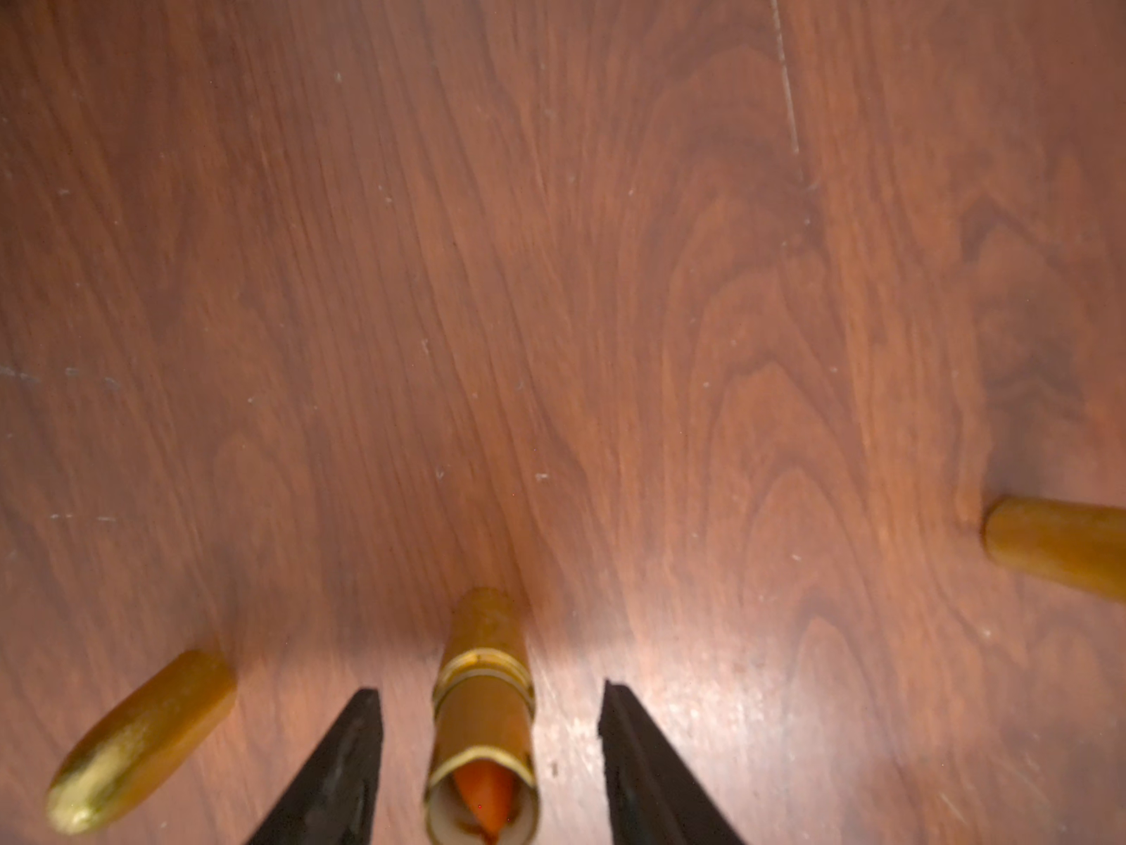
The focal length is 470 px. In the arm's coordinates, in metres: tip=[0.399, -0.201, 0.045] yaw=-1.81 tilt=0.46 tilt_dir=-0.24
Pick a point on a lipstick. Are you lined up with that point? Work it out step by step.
Lipstick: at (481, 731)
Where the gripper would land: (497, 703)
Gap right in the image ≈ -0.002 m
Gap up in the image ≈ 0.009 m, ignoring height (the point only appears below the landing spot because of the viewpoint)
Image right, in the arm's axes = (cos(yaw), sin(yaw)) = (cos(-1.81), sin(-1.81)) = (-0.237, -0.972)
Image up, in the arm's axes = (-sin(yaw), cos(yaw)) = (0.972, -0.237)
Move = gap right × image right + gap up × image up = -0.002 × (-0.237, -0.972) + 0.009 × (0.972, -0.237) = (0.009, 0.000) m
New position = tip + move = (0.399, -0.201) + (0.009, 0.000) = (0.408, -0.201) m
Distance to move = √(0.009² + 0.000²) = 0.009 m
Lined up (within 0.02 m)? 0.009 < 0.02, so yes
